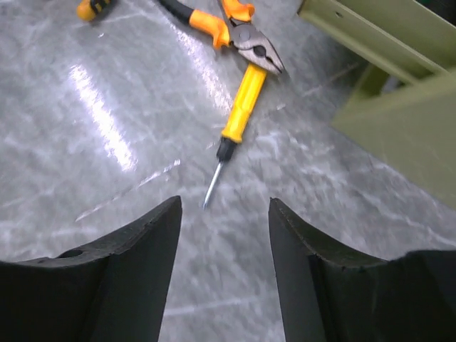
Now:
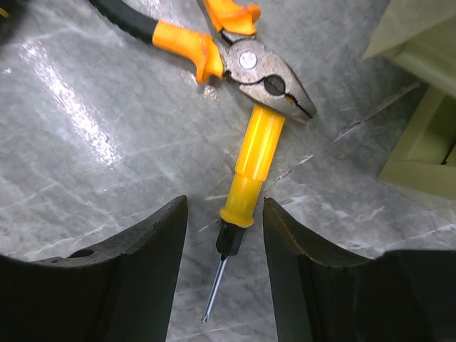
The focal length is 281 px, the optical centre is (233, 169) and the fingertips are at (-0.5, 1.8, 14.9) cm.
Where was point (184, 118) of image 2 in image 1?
[203, 73]
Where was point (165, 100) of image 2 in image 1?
[193, 60]
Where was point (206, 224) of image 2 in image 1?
[211, 142]
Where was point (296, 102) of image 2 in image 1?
[272, 62]
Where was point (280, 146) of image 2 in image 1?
[263, 95]
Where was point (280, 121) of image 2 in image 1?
[262, 74]
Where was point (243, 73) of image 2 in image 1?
[241, 43]
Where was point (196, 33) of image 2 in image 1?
[215, 17]
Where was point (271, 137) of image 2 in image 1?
[256, 83]
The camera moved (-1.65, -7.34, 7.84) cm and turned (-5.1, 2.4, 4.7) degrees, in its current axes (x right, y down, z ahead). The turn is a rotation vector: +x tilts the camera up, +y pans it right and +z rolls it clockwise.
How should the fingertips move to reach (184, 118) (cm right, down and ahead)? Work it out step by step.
Same point in image 1: (203, 73)
Lens distortion: small
Corrected for the turn = (203, 73) rotated by (5.1, -2.4, -4.7) degrees = (181, 47)
Disparity in y = 47 − 118 = -71 px
Pixels from centre = 47 − 169 = -122 px
Depth = (focal length × move down − pixels from centre × move ahead) / disparity = (281 × (-7.34) − (-122) × 7.84) / (-71) = (-2062.54 − (-956.48)) / (-71) = -1106.06 / (-71) = 15.6 cm
Right of the camera = (x − centre x) × depth / focal length = (184 − 233) × 15.6 / 281 = -2.7 cm
Down from the camera = (y − centre y) × depth / focal length = (118 − 169) × 15.6 / 281 = -2.8 cm
From the fingertips = (right, down, depth) − fingertips = (-2.7, -2.8, 15.6) − (-0.5, 1.8, 14.9) = (-2.2, -4.6, 0.7) cm
If I closed now, would that point be between the fingertips? no
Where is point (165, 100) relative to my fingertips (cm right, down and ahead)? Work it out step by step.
Same point in image 1: (193, 60)
Lens distortion: small
Corrected for the turn = (193, 60) rotated by (5.1, -2.4, -4.7) degrees = (169, 34)
Disparity in y = 34 − 100 = -66 px
Pixels from centre = 34 − 169 = -135 px
Depth = (focal length × move down − pixels from centre × move ahead) / disparity = (281 × (-7.34) − (-135) × 7.84) / (-66) = (-2062.54 − (-1058.4)) / (-66) = -1004.14 / (-66) = 15.2 cm
Right of the camera = (x − centre x) × depth / focal length = (165 − 233) × 15.2 / 281 = -3.7 cm
Down from the camera = (y − centre y) × depth / focal length = (100 − 169) × 15.2 / 281 = -3.7 cm
From the fingertips = (right, down, depth) − fingertips = (-3.7, -3.7, 15.2) − (-0.5, 1.8, 14.9) = (-3.2, -5.5, 0.3) cm
If I closed now, would that point be between the fingertips? no
